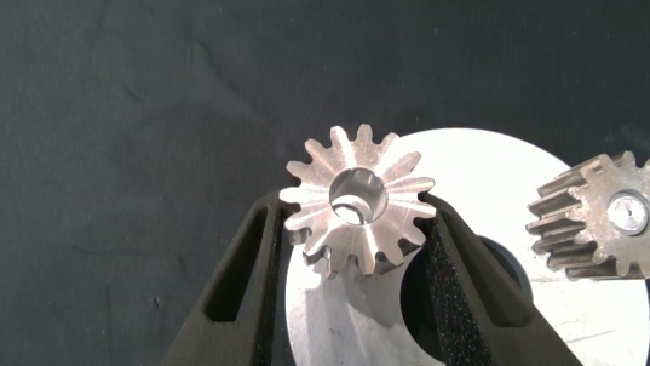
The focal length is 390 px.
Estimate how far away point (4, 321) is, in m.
0.160
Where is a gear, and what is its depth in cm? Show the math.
Location: (611, 223)
Edges: (612, 158), (612, 276)
Span in pixels = 276 - 158 = 118 px
True span ≈ 4.0 cm
Depth = focal length * true span / span in pixels = 390 * 4.0 / 118 = 13.2 cm
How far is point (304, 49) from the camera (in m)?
0.178
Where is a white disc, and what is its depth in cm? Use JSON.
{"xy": [361, 359], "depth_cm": 14.8}
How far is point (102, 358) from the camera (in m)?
0.157
